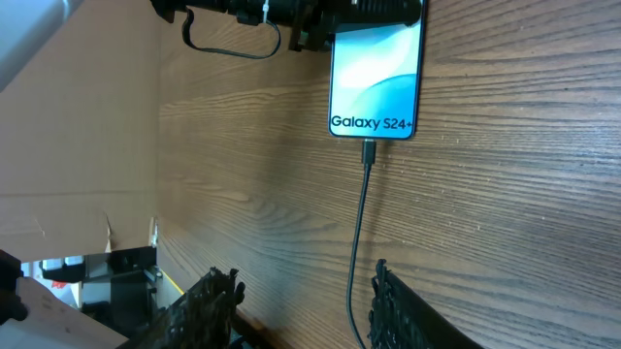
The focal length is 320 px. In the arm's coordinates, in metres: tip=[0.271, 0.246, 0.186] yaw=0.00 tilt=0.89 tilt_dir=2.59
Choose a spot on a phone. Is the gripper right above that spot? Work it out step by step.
Phone: pixel (375, 52)
Spot straight below the gripper: (504, 219)
Error right in the image ≈ -0.096 m
Error up in the image ≈ 0.141 m
Image right, in the arm's axes = (cos(yaw), sin(yaw)) = (cos(0.00), sin(0.00)) = (1.000, 0.000)
Image up, in the arm's axes = (-sin(yaw), cos(yaw)) = (0.000, 1.000)
Move = error right * image right + error up * image up = -0.096 * (1.000, 0.000) + 0.141 * (0.000, 1.000) = (-0.096, 0.141) m
Target = tip + move = (0.271, 0.246) + (-0.096, 0.141) = (0.175, 0.387) m
Length of the move = sqrt((-0.096)^2 + 0.141^2) = 0.171 m
Lined up (within 0.02 m)? 0.171 >= 0.02, so no
